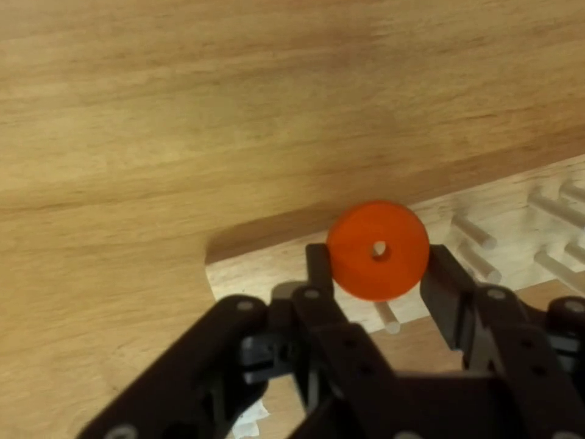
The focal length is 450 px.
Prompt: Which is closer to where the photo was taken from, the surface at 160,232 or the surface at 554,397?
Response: The surface at 554,397.

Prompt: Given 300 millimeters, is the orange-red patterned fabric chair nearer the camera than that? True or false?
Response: I can't tell, because I don't see any orange-red patterned fabric chair.

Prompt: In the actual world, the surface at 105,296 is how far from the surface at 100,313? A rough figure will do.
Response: 9 millimeters.

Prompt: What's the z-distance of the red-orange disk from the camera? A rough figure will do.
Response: 153 millimeters.

